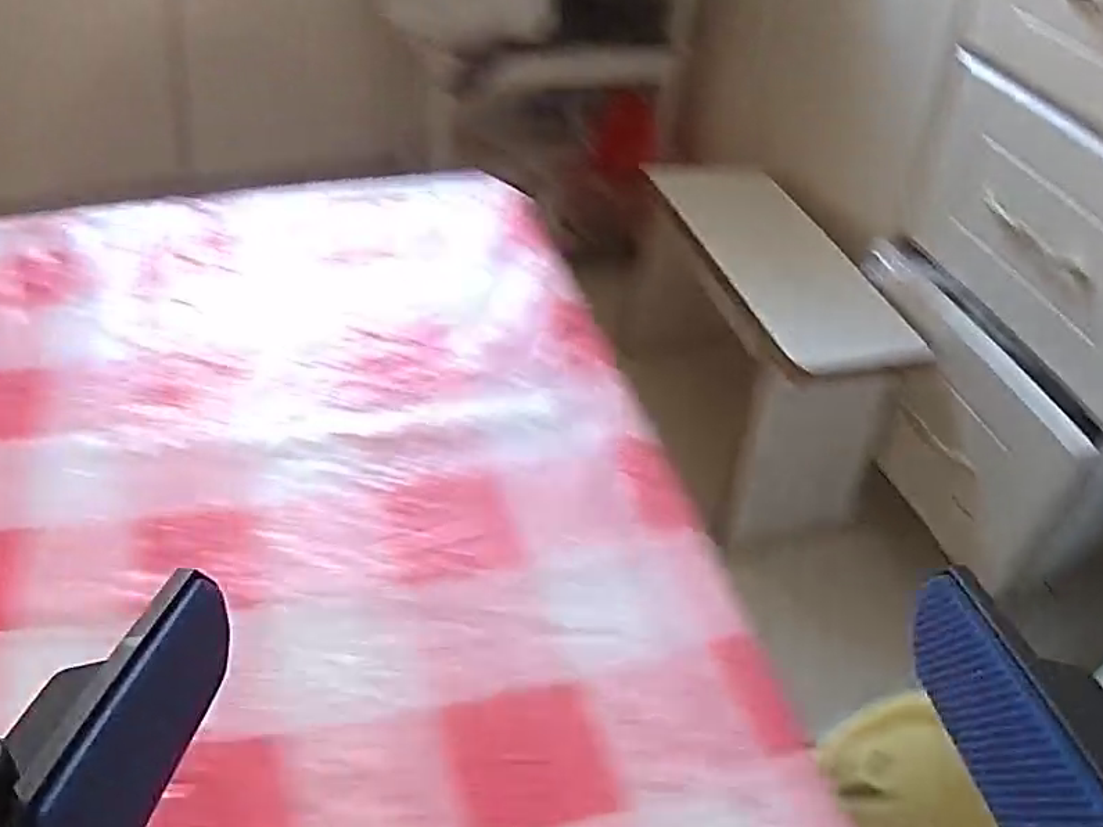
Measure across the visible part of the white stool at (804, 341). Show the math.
Actual size ≈ 41.9 cm
Edges: (772, 179), (841, 524)
Size in pixels = √((841 − 772)² + (524 − 179)²) = 352 px
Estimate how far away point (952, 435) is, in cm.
78.3
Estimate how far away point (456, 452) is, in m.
0.386
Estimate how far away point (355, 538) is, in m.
0.341
